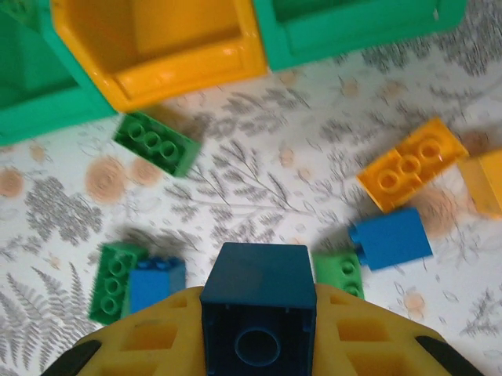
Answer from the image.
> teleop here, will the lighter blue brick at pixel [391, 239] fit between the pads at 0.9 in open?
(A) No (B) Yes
A
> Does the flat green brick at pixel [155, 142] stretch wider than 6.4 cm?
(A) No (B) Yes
A
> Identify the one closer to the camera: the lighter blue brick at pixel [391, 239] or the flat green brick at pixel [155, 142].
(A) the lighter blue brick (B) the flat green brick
A
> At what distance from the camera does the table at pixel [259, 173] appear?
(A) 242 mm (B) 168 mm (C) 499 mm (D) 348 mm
A
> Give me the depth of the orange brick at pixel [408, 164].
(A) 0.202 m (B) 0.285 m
A
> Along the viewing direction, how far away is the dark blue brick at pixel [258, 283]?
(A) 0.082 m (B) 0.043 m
A
